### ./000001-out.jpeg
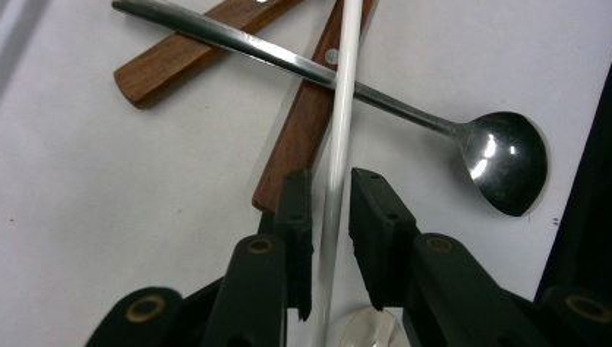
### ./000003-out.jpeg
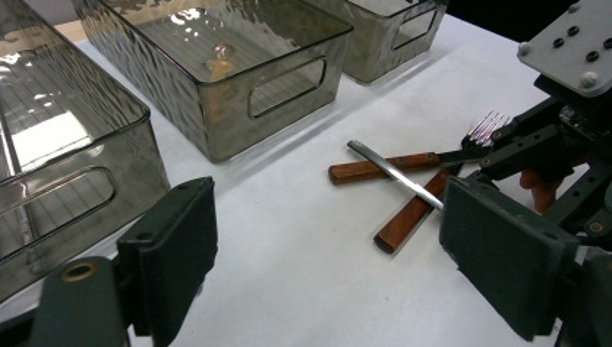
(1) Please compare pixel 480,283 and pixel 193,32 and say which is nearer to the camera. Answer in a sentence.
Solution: That would be pixel 480,283.
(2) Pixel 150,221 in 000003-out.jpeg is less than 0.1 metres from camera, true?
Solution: Yes.
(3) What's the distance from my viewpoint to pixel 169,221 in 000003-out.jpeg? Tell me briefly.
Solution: Depth: 0.070 metres.
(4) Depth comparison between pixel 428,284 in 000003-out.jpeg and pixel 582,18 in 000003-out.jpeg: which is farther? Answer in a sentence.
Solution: I think pixel 428,284 in 000003-out.jpeg.
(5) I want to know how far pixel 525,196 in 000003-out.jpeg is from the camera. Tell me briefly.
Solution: Roughly 0.269 metres.
